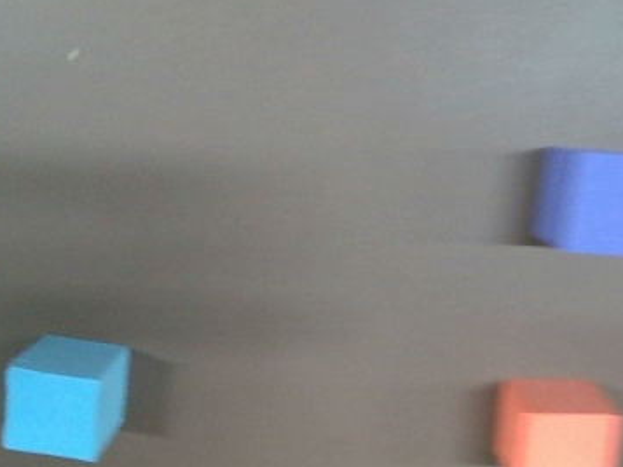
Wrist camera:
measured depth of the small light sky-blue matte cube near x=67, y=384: 43.2 cm
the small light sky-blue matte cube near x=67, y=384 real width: 7.9 cm
